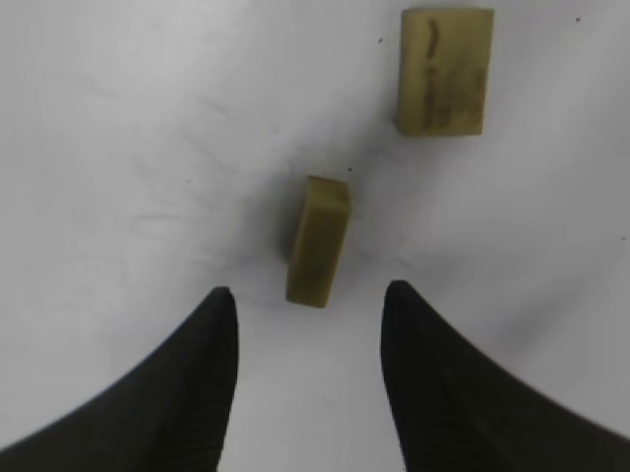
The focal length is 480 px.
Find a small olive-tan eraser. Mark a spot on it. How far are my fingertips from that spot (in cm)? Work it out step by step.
Where the fingertips would meet: pixel (312, 318), depth ≈ 12.1 cm
Small olive-tan eraser: pixel (317, 241), depth ≈ 13.2 cm
Ahead = object depth - fingertip depth = 13.2 - 12.1 = 1.1 cm
Right of the fingertips ≈ 0.1 cm
Down from the fingertips ≈ -1.9 cm
Total distance = sqrt(ahead^2 + right^2 + down^2) = sqrt(1.1^2 + 0.1^2 + (-1.9)^2) = 2.2 cm
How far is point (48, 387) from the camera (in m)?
0.17
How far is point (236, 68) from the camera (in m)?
0.13
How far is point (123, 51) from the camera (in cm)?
13.0
